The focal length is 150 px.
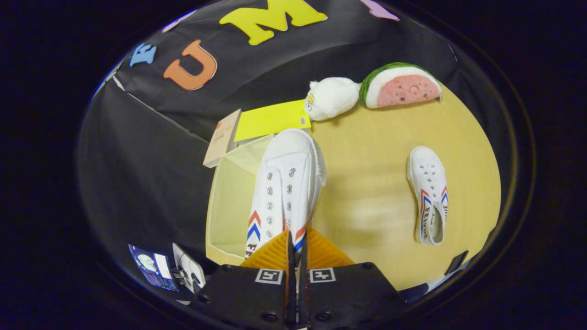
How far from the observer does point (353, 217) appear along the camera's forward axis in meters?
0.30

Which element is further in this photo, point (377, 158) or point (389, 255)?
point (377, 158)

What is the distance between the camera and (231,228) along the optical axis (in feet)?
1.06

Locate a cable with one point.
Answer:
[178, 269]

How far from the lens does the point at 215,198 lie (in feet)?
1.03

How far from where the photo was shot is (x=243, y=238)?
345 mm

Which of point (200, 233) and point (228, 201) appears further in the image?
point (200, 233)

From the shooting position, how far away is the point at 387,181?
0.30m

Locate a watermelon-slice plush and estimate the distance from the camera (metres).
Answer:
[399,85], 0.264 metres

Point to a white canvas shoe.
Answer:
[286, 184]

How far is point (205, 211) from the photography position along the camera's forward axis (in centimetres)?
83.9

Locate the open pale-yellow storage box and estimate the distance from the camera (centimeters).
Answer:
(229,197), 35.8 centimeters

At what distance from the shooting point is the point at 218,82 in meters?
0.50

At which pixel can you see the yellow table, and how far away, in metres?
(376, 184), 0.310 metres

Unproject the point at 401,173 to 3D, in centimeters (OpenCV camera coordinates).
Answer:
(24.7, 1.3, 28.7)

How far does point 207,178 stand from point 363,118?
98.0 cm

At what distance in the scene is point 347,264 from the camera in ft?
0.24

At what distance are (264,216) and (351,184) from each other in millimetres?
254

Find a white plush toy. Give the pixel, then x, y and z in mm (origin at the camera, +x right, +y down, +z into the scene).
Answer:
(331,97), at (96, -235, 369)

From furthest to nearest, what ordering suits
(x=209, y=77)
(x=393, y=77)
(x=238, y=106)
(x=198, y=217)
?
(x=198, y=217) → (x=238, y=106) → (x=209, y=77) → (x=393, y=77)

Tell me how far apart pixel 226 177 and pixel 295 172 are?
293 mm

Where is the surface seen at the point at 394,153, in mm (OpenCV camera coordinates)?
(246, -45, 318)

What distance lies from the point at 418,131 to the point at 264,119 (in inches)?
19.92
